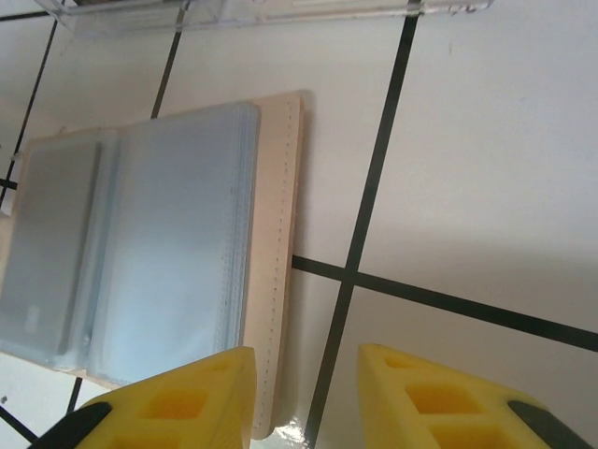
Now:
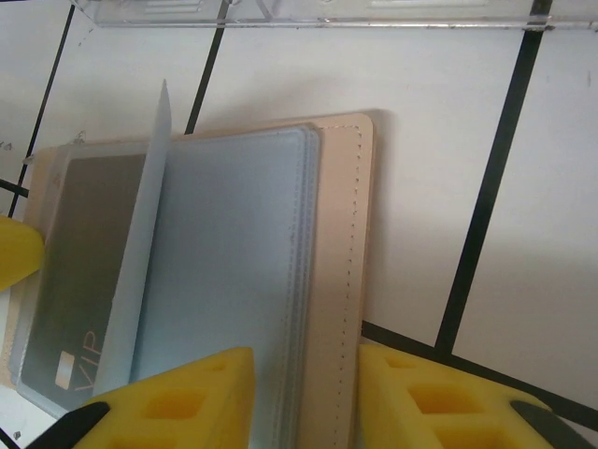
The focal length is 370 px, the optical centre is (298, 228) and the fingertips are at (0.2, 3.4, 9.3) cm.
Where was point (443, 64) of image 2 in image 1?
[348, 47]
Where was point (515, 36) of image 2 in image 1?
[398, 21]
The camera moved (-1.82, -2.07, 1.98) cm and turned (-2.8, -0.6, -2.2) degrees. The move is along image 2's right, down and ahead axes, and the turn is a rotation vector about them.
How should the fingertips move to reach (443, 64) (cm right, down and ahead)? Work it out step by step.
In image 1: (348, 47)
Lens distortion: small
Without the rotation = (348, 47) rotated by (2.8, 0.6, 2.2) degrees = (361, 26)
Disparity in x = 361 − 443 = -82 px
Pixels from centre = 361 − 298 = 63 px
Depth = (focal length × move right − pixels from centre × move ahead) ÷ disparity = (370 × (-1.82) − 63 × 1.98) ÷ (-82) = (-673.4 − 124.74) ÷ (-82) = -798.14 ÷ (-82) = 9.7 cm
Right of the camera = (x − centre x) × depth ÷ focal length = (443 − 298) × 9.7 ÷ 370 = 3.8 cm
Down from the camera = (y − centre y) × depth ÷ focal length = (64 − 228) × 9.7 ÷ 370 = -4.3 cm
Offset = (right, down, depth) − fingertips = (3.8, -4.3, 9.7) − (0.2, 3.4, 9.3) = (3.6, -7.7, 0.4) cm
Is that point where the fingertips would close? no
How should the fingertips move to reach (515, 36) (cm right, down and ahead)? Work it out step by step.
In image 1: (398, 21)
Lens distortion: small
Without the rotation = (398, 21) rotated by (2.8, 0.6, 2.2) degrees = (414, 0)
Disparity in x = 414 − 515 = -101 px
Pixels from centre = 414 − 298 = 116 px
Depth = (focal length × move right − pixels from centre × move ahead) ÷ disparity = (370 × (-1.82) − 116 × 1.98) ÷ (-101) = (-673.4 − 229.68) ÷ (-101) = -903.08 ÷ (-101) = 8.9 cm
Right of the camera = (x − centre x) × depth ÷ focal length = (515 − 298) × 8.9 ÷ 370 = 5.2 cm
Down from the camera = (y − centre y) × depth ÷ focal length = (36 − 228) × 8.9 ÷ 370 = -4.6 cm
Offset = (right, down, depth) − fingertips = (5.2, -4.6, 8.9) − (0.2, 3.4, 9.3) = (5.0, -8.0, -0.4) cm
Is that point where the fingertips would close? no
